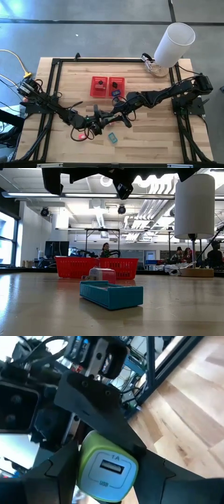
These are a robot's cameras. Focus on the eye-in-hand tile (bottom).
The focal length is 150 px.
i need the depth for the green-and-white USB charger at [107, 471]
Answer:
3.0 inches
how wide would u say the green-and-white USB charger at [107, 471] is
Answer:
1.2 inches
